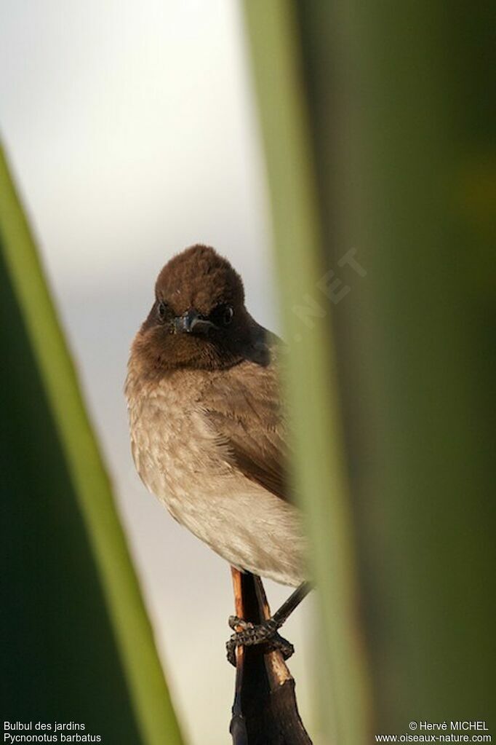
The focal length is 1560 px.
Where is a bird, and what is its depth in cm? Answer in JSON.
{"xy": [217, 425], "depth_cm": 42.2}
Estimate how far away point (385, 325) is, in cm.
17.8
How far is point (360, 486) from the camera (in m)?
0.179
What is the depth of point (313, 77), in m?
0.177
